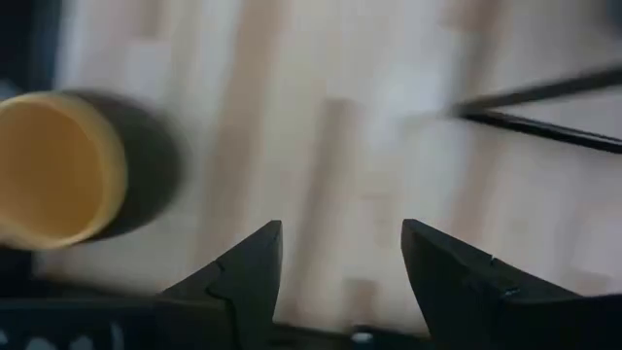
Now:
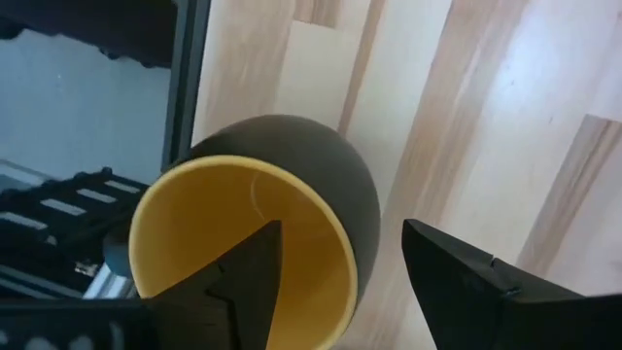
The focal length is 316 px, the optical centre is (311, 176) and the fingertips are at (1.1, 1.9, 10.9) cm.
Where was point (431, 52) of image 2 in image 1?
[224, 53]
